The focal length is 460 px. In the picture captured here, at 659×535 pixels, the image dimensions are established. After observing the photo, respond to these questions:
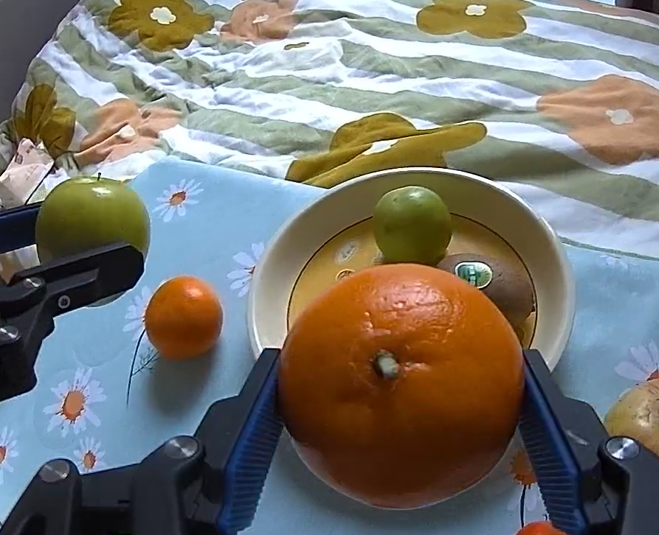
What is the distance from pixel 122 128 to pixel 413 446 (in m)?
1.010

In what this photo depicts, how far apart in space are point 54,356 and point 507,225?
1.251ft

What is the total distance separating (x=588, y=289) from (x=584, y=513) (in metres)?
0.248

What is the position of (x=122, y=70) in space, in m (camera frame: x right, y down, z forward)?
(-0.544, -0.485, 0.992)

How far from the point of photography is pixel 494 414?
0.087m

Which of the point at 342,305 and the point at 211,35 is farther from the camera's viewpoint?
the point at 211,35

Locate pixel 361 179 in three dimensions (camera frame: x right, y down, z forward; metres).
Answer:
(0.023, -0.064, 0.326)

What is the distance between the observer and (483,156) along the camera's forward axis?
59.0 centimetres

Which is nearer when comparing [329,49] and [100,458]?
[100,458]

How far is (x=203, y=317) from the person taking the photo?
284 millimetres

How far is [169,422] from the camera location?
28.1 centimetres

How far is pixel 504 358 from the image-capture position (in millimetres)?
93

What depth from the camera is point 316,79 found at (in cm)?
86.0

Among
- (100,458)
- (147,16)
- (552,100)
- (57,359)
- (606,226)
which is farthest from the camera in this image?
(147,16)

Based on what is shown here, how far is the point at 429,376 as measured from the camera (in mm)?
87

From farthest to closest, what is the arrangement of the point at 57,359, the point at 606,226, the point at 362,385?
the point at 606,226, the point at 57,359, the point at 362,385

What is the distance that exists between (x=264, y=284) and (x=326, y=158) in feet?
1.439

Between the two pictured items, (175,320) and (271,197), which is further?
(271,197)

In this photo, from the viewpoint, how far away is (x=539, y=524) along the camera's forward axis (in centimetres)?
17.7

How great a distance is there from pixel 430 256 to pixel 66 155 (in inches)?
37.58

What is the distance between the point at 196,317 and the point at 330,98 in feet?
2.093

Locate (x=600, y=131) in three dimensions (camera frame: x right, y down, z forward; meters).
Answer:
(0.416, -0.212, 0.590)

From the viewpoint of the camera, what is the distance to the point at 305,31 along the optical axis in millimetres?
993
